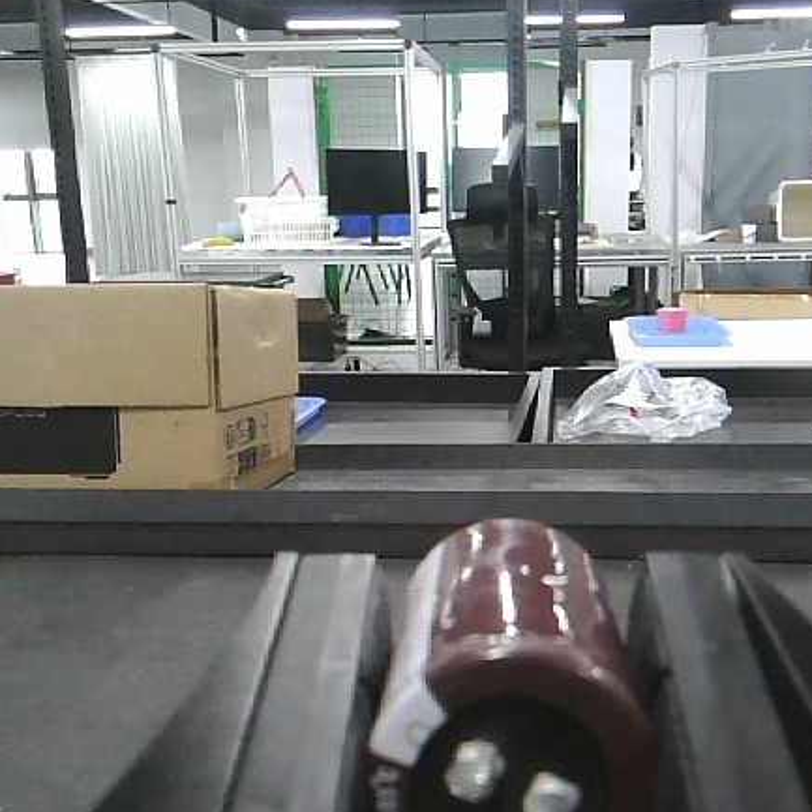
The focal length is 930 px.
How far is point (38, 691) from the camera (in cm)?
74.1
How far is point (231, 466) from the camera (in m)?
1.010
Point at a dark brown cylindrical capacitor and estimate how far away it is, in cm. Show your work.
Position in the image: (509, 683)
Opposite edges: (387, 683), (634, 683)
Size in the image = 634 - 387 = 247 px
True size: about 2.4 cm
Distance = focal length * true size / size in the image = 930 * 2.4 / 247 = 9.0 cm
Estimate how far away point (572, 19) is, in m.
1.824
